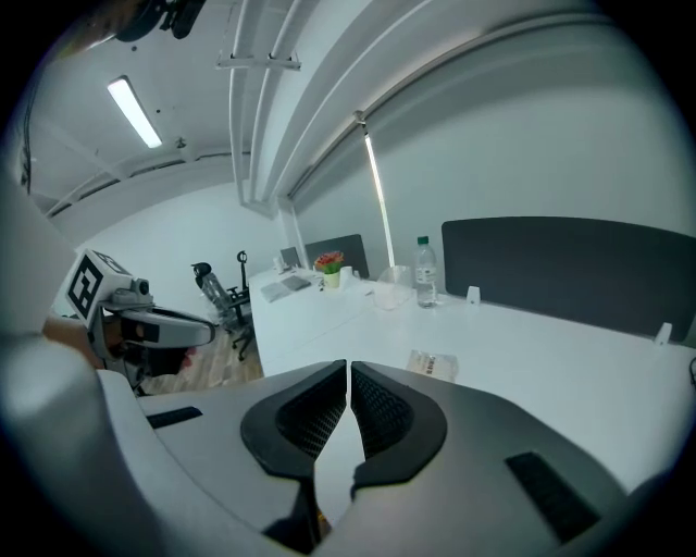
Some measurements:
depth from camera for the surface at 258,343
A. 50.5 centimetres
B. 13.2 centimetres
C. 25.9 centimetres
A.
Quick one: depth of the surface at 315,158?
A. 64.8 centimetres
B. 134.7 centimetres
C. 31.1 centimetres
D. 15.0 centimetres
B.
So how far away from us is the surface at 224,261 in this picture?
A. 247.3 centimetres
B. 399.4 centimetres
A.
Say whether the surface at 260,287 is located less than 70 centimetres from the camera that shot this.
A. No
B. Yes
A.
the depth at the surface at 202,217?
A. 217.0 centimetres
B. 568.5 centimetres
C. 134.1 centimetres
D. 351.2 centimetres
A.
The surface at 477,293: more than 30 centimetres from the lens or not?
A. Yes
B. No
A.
